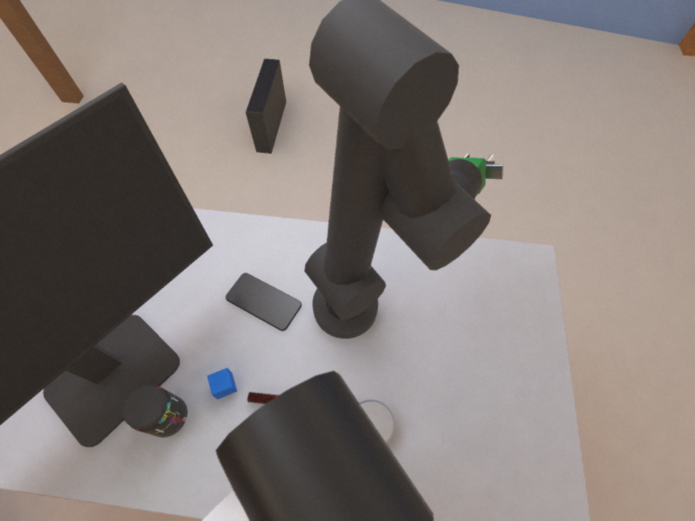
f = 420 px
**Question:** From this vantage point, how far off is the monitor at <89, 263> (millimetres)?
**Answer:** 611 millimetres

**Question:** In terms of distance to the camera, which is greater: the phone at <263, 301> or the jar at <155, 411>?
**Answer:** The phone

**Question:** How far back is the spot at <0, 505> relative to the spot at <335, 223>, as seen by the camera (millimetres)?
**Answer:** 835 millimetres

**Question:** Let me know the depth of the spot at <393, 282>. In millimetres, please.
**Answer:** 926 millimetres

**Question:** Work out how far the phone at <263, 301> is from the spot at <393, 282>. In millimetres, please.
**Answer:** 287 millimetres

